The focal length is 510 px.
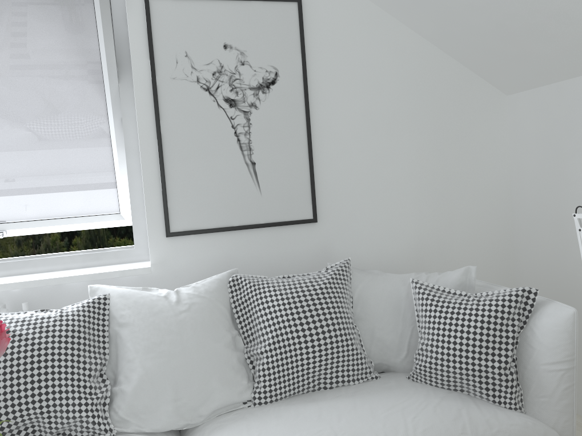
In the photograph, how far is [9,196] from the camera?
2.50 m

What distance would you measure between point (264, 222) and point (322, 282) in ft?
1.70

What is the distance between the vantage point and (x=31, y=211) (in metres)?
2.57

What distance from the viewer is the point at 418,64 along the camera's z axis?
2.60 metres

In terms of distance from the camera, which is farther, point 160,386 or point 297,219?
point 297,219

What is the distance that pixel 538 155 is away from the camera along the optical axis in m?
2.59

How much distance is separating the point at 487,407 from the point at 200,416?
0.98 m

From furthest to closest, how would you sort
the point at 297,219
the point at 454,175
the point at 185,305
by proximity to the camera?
the point at 454,175
the point at 297,219
the point at 185,305

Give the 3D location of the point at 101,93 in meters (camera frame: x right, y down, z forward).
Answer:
(-0.88, -0.58, 2.36)

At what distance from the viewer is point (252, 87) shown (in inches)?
92.7

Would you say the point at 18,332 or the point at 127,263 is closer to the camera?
the point at 18,332

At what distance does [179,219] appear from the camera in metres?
2.29

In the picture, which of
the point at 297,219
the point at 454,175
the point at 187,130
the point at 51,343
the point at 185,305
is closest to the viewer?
the point at 51,343

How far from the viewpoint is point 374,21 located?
8.27 feet

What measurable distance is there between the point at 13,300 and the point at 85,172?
28.5 inches

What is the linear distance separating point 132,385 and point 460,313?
1169mm

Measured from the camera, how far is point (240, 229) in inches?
93.1

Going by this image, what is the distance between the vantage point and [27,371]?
166cm

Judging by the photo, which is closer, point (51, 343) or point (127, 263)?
point (51, 343)

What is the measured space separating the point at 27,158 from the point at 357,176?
5.26 feet

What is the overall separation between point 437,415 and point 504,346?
0.34 meters

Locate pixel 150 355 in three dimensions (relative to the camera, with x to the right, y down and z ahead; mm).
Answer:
(-489, 480, 1764)

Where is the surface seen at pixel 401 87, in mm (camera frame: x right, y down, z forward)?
(562, -665, 2580)
